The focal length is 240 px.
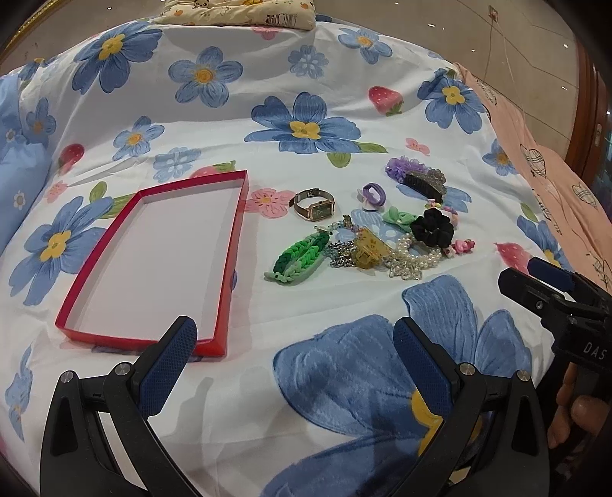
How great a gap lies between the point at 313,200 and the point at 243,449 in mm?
307

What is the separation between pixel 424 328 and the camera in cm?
16.2

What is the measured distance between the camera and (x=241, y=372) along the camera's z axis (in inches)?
5.27

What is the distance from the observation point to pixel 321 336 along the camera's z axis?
0.509 ft

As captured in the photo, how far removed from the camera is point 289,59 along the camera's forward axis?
46.5 cm

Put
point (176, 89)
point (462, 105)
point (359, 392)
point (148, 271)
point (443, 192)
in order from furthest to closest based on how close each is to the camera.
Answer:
point (462, 105) > point (176, 89) > point (443, 192) > point (148, 271) > point (359, 392)

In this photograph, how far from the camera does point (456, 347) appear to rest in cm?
15.7

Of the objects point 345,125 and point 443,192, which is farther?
point 345,125

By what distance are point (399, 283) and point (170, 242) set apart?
0.28 metres

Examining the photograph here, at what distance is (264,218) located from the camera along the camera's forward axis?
30.6 centimetres

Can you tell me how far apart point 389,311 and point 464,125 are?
704mm

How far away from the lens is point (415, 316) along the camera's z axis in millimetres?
166

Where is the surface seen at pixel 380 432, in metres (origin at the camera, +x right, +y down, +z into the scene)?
(0.056, 0.120, 0.114)

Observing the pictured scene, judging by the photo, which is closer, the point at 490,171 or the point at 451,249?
the point at 451,249

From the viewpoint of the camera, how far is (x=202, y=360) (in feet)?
0.50

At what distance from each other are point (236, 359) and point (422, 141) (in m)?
0.69

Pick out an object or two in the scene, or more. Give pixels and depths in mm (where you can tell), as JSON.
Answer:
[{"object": "red tray", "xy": [151, 327], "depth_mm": 186}, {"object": "green braided band", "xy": [300, 258]}, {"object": "watch", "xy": [314, 205], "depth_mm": 297}]

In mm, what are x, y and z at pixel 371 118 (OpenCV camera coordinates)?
(218, -378, 567)
